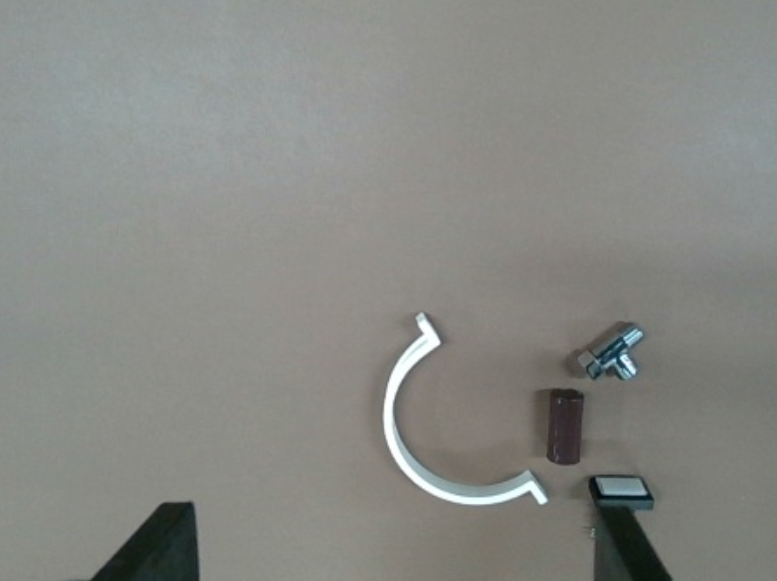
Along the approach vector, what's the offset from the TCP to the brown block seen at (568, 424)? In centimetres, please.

about 41.0 cm

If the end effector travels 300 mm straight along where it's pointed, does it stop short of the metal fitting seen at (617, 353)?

yes

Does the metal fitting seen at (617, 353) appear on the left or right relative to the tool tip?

right

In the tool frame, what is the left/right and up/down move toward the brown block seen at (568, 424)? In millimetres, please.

right: 121 mm / down: 91 mm

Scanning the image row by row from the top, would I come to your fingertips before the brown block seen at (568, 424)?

no

